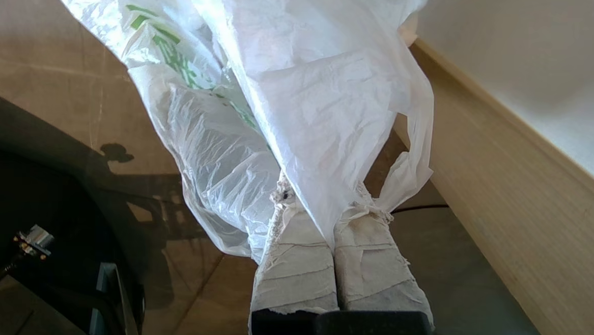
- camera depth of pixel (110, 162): 0.510 m
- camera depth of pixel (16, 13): 0.361 m
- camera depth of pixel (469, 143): 0.284 m
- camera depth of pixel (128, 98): 0.454 m
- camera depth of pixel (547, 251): 0.216 m
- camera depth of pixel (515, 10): 0.294 m
